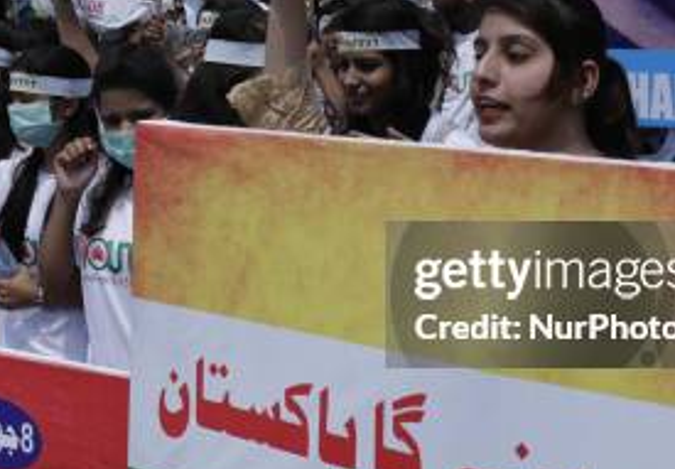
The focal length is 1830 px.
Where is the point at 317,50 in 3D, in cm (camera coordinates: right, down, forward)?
(-6, -54, 539)

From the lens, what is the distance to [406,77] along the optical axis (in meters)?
4.87

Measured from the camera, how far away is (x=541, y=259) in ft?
9.22

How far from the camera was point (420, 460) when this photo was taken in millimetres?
3031

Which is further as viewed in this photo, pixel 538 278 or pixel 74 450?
pixel 74 450

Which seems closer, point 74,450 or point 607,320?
point 607,320

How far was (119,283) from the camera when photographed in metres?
4.42

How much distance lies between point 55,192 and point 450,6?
278 centimetres

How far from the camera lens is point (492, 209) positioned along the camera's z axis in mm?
2865

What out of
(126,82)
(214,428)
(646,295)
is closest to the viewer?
(646,295)

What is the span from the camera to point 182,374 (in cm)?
341

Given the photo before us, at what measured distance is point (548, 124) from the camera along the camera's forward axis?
11.1ft

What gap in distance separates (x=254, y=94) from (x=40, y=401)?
2.72 feet

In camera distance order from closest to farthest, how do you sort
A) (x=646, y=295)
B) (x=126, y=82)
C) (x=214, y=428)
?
(x=646, y=295)
(x=214, y=428)
(x=126, y=82)

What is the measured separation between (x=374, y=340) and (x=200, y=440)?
49cm

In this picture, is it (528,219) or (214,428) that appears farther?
(214,428)

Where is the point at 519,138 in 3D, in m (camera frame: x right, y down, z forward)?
(0.33, -0.18, 3.37)

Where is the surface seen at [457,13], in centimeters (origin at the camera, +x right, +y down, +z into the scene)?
(47, -86, 710)

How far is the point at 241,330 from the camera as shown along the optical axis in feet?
10.8

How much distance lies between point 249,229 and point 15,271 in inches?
69.8

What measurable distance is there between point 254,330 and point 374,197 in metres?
0.38

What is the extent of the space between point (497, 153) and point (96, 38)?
4851 millimetres

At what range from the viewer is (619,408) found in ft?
9.07
